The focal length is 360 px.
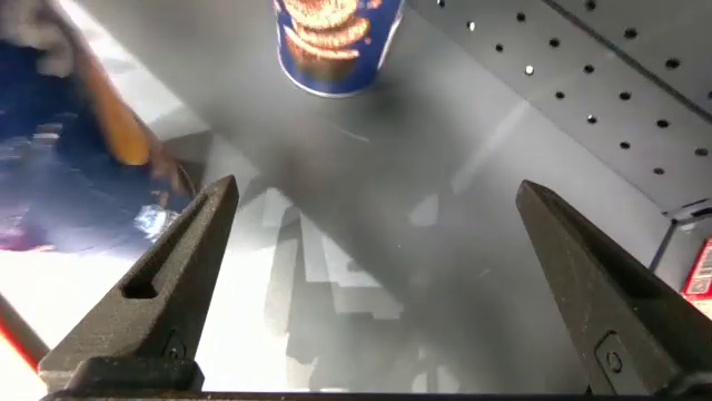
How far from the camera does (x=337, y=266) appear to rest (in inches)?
7.95

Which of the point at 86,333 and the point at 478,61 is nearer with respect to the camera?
the point at 86,333

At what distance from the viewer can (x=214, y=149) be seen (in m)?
0.221

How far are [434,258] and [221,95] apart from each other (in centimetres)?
17.0

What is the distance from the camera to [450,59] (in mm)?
256

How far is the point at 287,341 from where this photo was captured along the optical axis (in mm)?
188

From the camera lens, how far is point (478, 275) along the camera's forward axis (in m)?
0.209

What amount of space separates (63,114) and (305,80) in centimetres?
15.5

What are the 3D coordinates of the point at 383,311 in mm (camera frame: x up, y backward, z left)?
(-59, -196, -15)

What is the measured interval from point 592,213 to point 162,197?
0.248 metres

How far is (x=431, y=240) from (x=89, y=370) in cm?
17.8

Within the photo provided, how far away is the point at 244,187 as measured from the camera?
0.213m

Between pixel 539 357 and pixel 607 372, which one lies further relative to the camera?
pixel 539 357

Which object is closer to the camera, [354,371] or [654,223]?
[354,371]

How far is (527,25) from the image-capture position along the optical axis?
21.8 cm

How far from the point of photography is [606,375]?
80 mm

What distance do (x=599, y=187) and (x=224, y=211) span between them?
0.238 metres

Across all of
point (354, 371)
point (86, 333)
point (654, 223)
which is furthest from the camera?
point (654, 223)

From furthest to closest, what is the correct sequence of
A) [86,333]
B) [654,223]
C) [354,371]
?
1. [654,223]
2. [354,371]
3. [86,333]

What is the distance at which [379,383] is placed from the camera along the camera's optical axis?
0.185 metres

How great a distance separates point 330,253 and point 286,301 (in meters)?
0.035

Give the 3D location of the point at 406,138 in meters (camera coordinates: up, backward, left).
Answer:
(0.040, -0.235, -0.033)

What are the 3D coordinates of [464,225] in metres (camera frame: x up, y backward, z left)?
(-0.015, -0.219, -0.066)
